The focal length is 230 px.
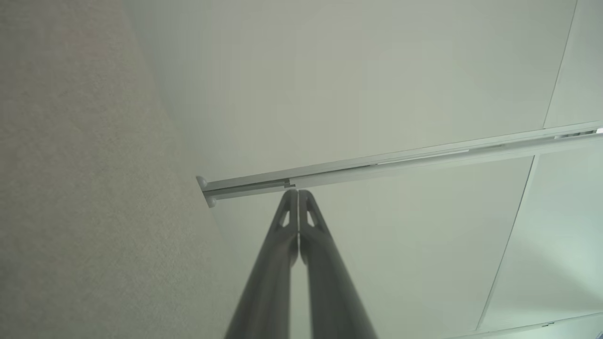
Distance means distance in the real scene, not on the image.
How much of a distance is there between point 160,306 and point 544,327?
1742 mm

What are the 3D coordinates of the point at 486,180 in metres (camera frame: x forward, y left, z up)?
(0.717, -0.584, 0.004)

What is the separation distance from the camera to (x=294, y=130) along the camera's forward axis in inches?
24.82

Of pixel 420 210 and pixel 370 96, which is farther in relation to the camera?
pixel 420 210

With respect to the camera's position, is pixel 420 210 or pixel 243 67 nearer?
pixel 243 67

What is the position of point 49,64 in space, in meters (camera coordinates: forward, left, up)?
(0.157, 0.186, 0.086)

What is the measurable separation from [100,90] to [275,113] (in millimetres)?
429

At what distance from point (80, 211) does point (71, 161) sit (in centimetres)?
3.8

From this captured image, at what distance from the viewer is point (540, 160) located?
26.93 inches

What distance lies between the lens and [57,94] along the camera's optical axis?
16.1cm

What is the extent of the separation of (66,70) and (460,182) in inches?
34.87

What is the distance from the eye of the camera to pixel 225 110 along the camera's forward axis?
23.39 inches

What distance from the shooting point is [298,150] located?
0.660 metres

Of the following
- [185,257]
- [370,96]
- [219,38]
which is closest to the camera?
[185,257]

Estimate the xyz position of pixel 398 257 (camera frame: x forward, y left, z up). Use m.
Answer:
(0.852, -0.358, -0.282)

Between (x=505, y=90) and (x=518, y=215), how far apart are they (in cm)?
45.1

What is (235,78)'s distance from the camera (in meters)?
0.559

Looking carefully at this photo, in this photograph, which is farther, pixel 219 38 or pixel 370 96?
pixel 370 96

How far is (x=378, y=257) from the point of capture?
2.798 ft

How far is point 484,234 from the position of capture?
2.652ft

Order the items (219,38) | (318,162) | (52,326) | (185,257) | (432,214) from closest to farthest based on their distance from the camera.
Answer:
(52,326), (185,257), (219,38), (318,162), (432,214)

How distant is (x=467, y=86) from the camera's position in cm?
59.4

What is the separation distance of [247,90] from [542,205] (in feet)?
3.372
